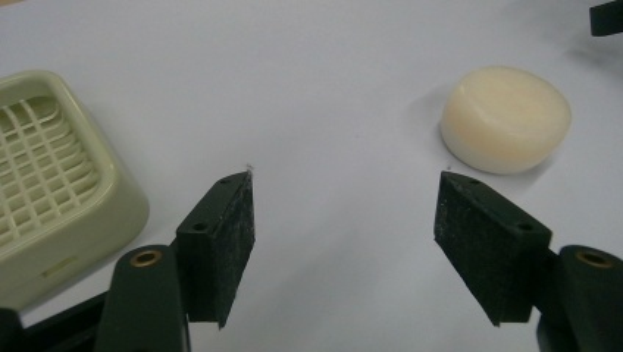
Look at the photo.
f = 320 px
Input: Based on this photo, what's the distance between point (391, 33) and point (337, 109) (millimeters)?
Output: roughly 110 millimeters
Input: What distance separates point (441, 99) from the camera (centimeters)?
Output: It's roughly 22.8 centimeters from the lens.
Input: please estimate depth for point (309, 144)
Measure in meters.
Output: I'd estimate 0.201 meters.
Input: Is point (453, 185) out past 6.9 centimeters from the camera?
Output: Yes.
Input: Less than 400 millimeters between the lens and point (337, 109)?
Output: Yes.
